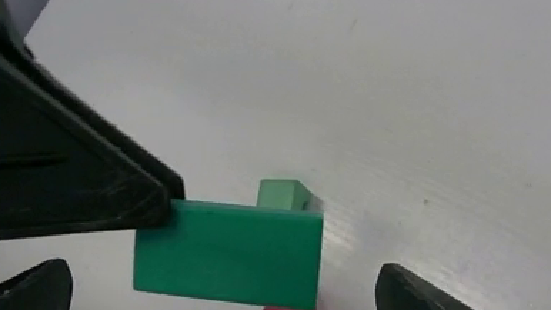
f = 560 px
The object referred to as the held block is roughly 0.060 m long.
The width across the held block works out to 0.031 m.
